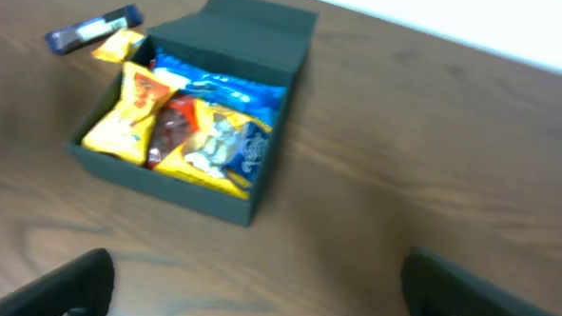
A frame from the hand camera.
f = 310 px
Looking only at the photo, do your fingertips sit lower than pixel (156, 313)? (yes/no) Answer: No.
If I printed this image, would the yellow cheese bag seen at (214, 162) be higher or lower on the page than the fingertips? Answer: In the image, the yellow cheese bag seen at (214, 162) appears higher than the fingertips.
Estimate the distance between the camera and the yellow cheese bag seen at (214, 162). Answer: The camera sees the yellow cheese bag seen at (214, 162) at a depth of 333 millimetres.
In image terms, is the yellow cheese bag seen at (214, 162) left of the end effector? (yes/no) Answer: Yes.
